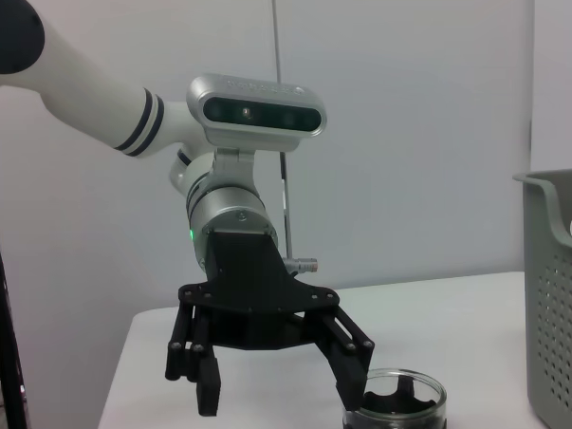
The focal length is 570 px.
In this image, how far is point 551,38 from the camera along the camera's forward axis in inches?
31.34

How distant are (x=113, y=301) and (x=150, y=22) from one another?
400 millimetres

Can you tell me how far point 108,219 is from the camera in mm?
833

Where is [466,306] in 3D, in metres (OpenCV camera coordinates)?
(0.232, 0.118, 0.739)

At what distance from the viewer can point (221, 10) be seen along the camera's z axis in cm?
79.2

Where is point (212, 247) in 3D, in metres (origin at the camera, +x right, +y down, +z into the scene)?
(-0.051, 0.023, 0.402)

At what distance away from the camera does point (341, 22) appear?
807 millimetres

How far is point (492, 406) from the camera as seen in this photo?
1.617 ft

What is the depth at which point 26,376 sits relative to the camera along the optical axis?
85.7 cm

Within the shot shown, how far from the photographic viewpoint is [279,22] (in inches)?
31.54

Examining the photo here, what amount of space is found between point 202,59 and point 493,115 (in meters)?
0.43

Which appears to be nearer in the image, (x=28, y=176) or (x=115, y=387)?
(x=115, y=387)

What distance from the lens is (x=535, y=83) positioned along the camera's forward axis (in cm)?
84.1

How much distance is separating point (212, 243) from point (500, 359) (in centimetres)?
34.4

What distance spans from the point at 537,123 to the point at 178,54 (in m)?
0.53

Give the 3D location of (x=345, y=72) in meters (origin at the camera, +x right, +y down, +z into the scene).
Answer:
(0.085, -0.203, 0.821)

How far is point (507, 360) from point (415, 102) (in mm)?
407

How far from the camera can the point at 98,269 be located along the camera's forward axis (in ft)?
2.77

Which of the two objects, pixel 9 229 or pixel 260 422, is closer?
pixel 260 422

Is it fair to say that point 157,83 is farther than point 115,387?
Yes

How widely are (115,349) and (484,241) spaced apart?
1.916ft
